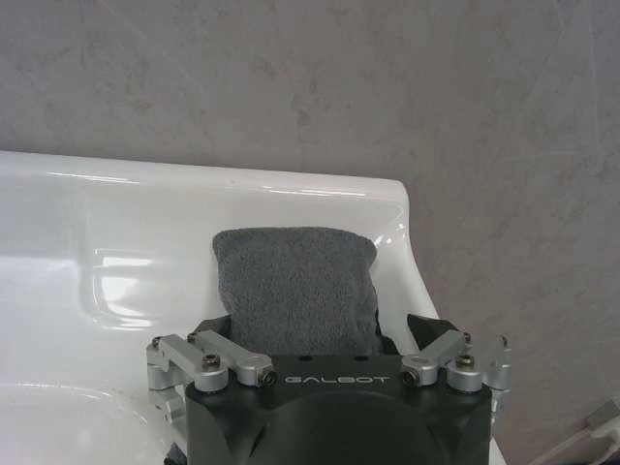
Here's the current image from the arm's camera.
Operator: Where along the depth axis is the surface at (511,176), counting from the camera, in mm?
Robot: 308 millimetres
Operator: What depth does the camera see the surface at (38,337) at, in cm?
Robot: 22.4 centimetres
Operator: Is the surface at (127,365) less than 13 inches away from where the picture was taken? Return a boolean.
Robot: true
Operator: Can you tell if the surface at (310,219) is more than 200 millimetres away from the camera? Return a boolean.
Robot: true
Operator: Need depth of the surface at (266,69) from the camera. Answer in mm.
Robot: 229 millimetres
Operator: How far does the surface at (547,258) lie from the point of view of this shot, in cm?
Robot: 38.1 centimetres
